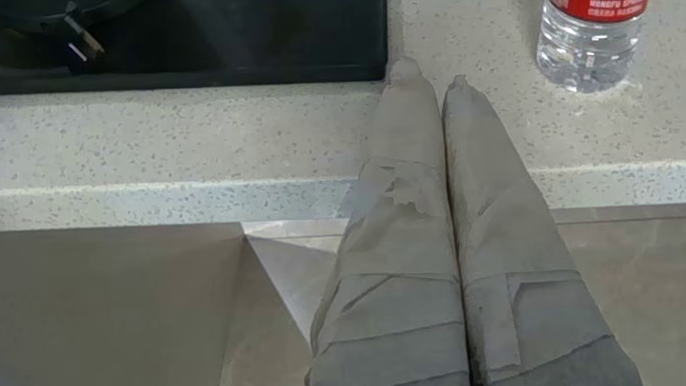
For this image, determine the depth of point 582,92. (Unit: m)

Around 0.373 metres

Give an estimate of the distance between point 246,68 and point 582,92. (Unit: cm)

Around 21.2 centimetres

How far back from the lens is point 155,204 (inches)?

Around 14.0 inches

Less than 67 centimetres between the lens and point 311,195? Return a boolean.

True

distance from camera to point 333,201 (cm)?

Around 34.3 centimetres

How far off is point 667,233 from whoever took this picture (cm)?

Around 122.3 centimetres

